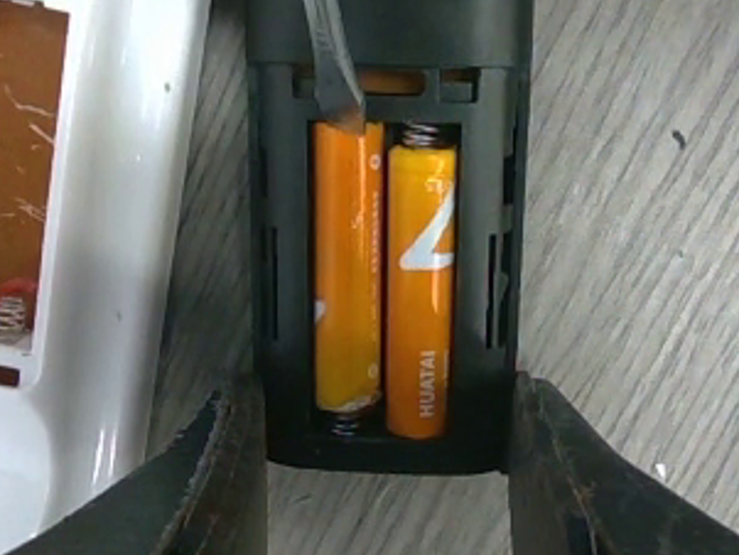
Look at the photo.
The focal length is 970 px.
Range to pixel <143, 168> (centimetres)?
13.0 cm

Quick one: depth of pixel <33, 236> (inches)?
5.6 in

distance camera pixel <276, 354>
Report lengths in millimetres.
140 mm

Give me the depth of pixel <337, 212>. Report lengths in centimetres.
13.4 cm

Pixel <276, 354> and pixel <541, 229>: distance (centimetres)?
4.4 cm

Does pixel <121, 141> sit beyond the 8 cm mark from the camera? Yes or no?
Yes

